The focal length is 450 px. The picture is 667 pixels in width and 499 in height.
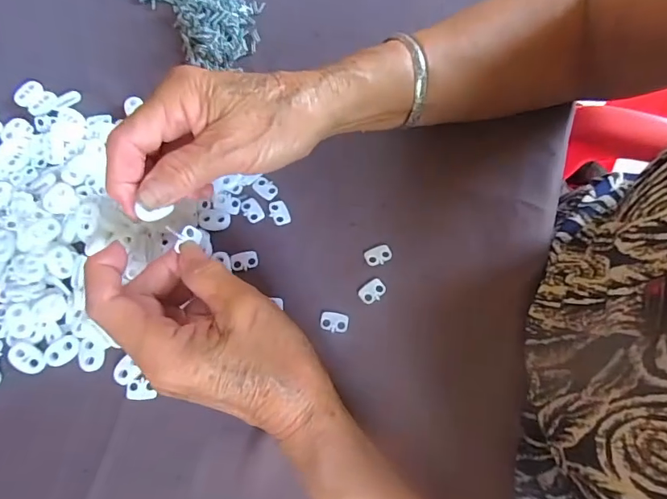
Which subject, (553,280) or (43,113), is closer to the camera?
(553,280)

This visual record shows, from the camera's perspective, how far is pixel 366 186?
1.099 ft

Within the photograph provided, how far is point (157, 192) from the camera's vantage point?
0.24 m

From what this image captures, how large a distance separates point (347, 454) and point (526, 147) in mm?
260

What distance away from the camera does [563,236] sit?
1.113 ft

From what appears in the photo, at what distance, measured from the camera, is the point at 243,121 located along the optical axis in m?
0.24

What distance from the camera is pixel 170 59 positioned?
363mm

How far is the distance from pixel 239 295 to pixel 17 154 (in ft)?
0.76

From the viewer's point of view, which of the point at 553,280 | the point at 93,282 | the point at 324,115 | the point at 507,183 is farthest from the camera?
the point at 507,183

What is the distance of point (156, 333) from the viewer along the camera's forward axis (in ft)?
0.69

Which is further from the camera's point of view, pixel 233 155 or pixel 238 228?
pixel 238 228

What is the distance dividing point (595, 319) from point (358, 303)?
14.2 cm

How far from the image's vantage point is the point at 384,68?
0.27 m

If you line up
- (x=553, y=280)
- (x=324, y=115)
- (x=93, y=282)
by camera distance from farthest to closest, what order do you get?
1. (x=553, y=280)
2. (x=324, y=115)
3. (x=93, y=282)

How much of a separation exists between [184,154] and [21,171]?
0.17m

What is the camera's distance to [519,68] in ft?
1.03

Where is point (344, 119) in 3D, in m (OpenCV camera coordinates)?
(0.007, -0.079, 0.275)

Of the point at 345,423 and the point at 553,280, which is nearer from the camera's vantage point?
the point at 345,423

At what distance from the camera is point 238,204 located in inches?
12.97

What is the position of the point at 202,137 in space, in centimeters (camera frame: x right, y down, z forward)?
(-6.9, -5.9, 23.8)

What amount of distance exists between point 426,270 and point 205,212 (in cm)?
16.2

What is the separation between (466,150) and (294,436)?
23.7cm

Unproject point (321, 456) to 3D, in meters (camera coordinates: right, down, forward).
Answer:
(-0.006, 0.101, 0.221)
